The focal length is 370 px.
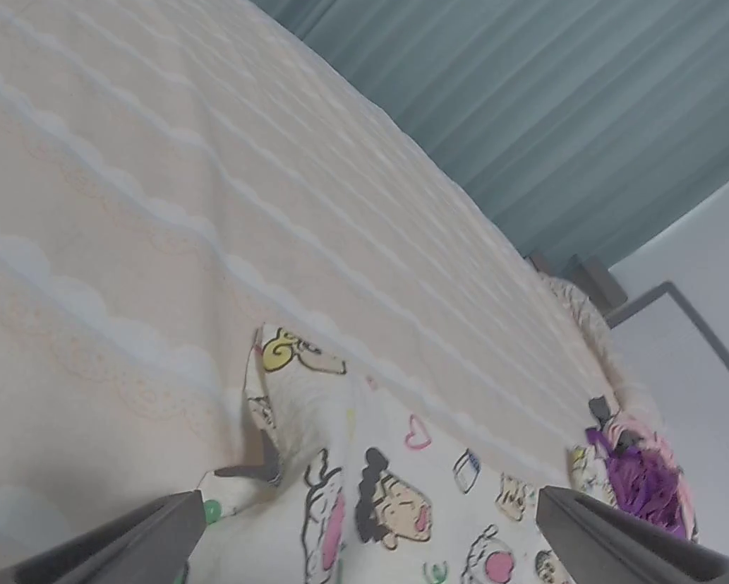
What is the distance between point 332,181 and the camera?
38.8cm

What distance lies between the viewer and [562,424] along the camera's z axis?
1.532 feet

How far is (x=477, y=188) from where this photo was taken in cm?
142.4

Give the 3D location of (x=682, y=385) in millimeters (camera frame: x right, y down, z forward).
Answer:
(1263, 349, 1139)

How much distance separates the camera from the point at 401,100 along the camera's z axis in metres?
1.217

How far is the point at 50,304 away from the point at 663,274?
208.8cm

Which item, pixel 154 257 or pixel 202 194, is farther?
pixel 202 194

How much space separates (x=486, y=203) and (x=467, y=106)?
0.414 meters

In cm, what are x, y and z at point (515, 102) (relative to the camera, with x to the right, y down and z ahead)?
(54.5, -69.9, 120.5)

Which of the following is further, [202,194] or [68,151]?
[202,194]

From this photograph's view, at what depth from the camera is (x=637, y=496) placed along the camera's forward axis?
17.60 inches

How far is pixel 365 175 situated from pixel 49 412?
0.449 meters

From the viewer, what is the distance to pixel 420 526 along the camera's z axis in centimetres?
16.6

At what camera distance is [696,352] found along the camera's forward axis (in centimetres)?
116.8

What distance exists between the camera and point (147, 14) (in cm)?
32.8

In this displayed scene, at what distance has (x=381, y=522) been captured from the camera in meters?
0.151

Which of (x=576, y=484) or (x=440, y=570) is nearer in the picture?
(x=440, y=570)

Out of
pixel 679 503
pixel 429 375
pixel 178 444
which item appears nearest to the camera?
pixel 178 444

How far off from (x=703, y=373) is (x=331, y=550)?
5.551 feet

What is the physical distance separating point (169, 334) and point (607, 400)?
1.061 metres

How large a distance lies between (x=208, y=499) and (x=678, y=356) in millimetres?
1754

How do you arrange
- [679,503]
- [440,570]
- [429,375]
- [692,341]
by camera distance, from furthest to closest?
[692,341]
[679,503]
[429,375]
[440,570]

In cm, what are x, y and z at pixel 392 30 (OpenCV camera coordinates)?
(8.8, -86.4, 107.3)
